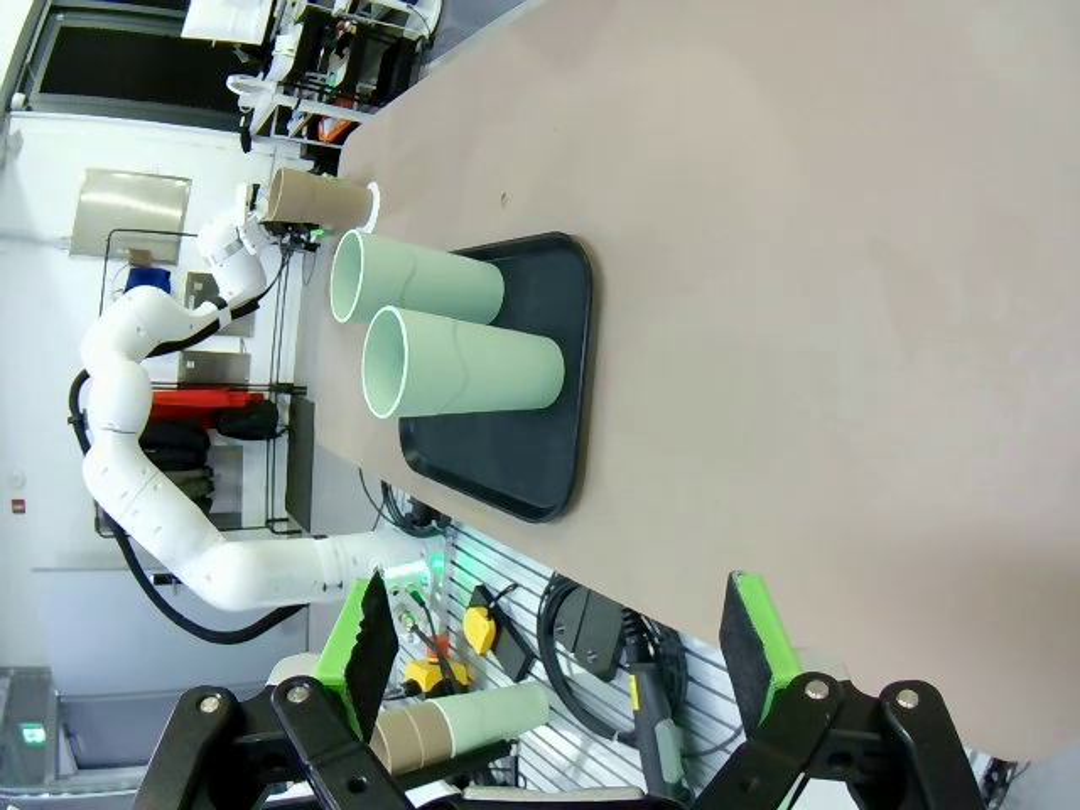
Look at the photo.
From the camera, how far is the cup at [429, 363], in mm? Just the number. 441
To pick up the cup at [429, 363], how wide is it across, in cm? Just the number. 7.3
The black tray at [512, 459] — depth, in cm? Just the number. 59.9
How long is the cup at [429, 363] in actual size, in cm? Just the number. 17.3
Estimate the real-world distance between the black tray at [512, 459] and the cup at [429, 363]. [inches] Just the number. 7.3
